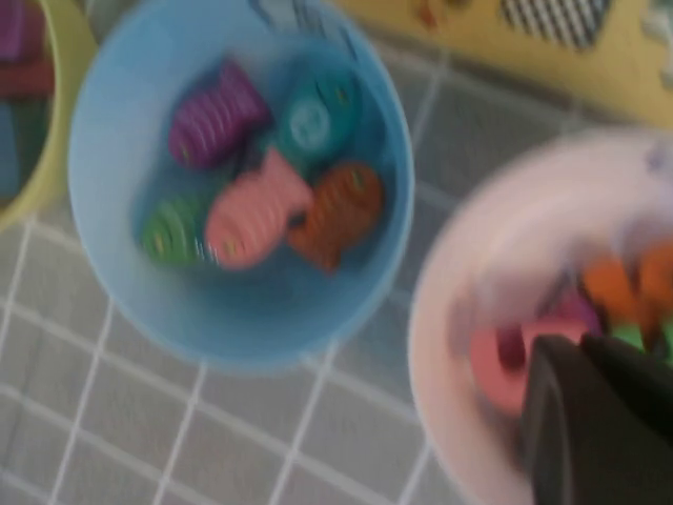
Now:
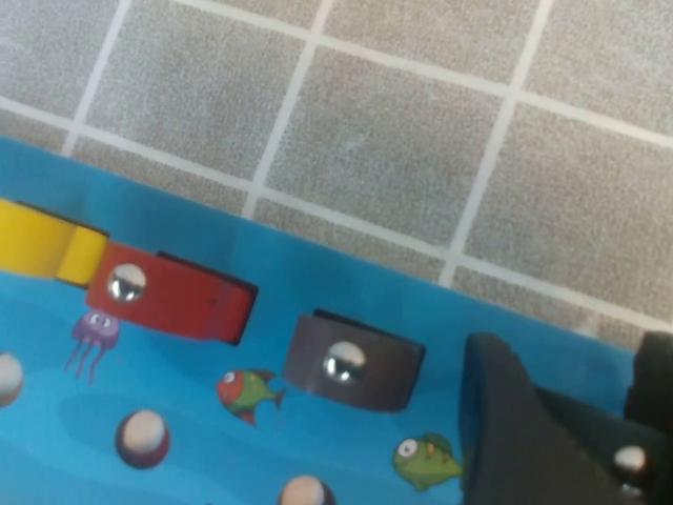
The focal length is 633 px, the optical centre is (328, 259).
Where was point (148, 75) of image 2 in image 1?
out of view
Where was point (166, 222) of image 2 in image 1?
out of view
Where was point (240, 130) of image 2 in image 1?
out of view
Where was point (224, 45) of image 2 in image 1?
out of view
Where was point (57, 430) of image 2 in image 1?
out of view
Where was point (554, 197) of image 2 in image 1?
out of view
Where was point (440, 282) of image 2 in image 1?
out of view
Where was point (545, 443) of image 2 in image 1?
on the gripper
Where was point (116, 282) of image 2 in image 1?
out of view
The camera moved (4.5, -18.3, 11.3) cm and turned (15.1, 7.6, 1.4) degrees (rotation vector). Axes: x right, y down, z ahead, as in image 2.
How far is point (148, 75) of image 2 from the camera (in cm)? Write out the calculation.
Same point in image 1: out of view, so can't triangulate
Estimated depth ~ 16.4 cm
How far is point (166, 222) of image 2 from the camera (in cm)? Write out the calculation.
Same point in image 1: out of view, so can't triangulate
Estimated depth ~ 15.0 cm
